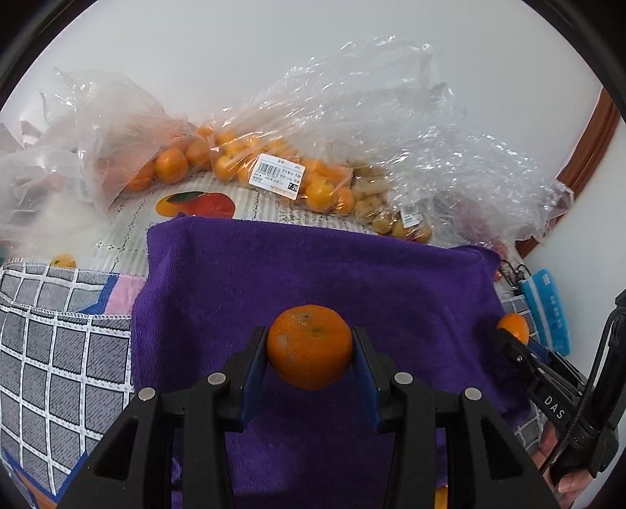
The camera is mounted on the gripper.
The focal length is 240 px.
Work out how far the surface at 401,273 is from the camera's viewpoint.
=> I'd say 228 mm.
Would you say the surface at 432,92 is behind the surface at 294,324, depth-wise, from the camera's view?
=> yep
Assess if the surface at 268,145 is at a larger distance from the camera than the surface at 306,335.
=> yep
